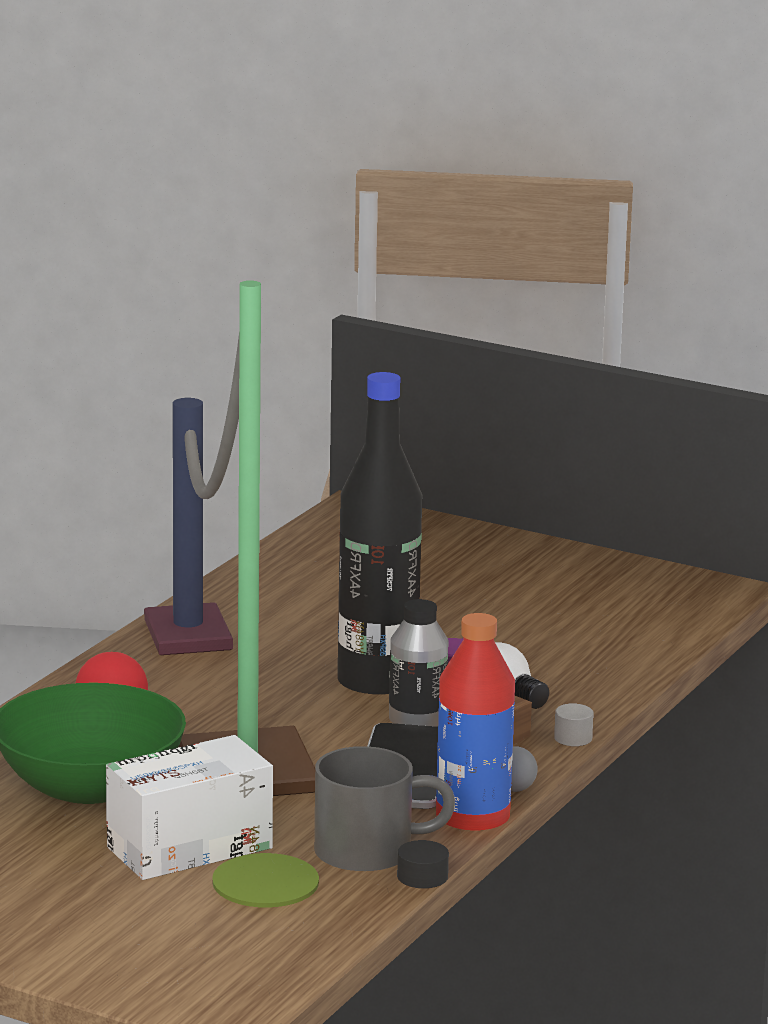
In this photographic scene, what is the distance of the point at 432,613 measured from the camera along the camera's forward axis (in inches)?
118.25

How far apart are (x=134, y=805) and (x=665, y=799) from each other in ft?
3.06

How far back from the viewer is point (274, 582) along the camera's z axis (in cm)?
334.4

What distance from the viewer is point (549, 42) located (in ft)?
16.65

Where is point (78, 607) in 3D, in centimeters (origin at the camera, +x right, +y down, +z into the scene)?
(-50.8, 15.9, 549.4)

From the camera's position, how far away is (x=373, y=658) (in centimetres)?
308.4

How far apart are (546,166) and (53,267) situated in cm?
80.6

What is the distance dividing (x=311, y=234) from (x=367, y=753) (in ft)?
8.18

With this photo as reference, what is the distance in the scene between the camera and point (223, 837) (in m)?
2.77

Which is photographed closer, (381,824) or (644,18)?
(381,824)

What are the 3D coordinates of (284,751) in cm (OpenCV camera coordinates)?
(-8.9, 21.3, 294.5)

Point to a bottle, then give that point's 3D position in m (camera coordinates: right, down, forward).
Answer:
(476, 728), at (0.079, 0.184, 2.806)

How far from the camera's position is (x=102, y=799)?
2.85 meters

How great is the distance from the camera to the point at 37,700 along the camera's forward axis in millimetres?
2945

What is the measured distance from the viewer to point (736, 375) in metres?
5.24

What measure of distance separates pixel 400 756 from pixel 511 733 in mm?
102

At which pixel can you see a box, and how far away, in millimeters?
(189, 806), 2744 millimeters

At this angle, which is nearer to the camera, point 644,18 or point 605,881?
point 605,881

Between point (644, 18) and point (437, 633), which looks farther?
point (644, 18)
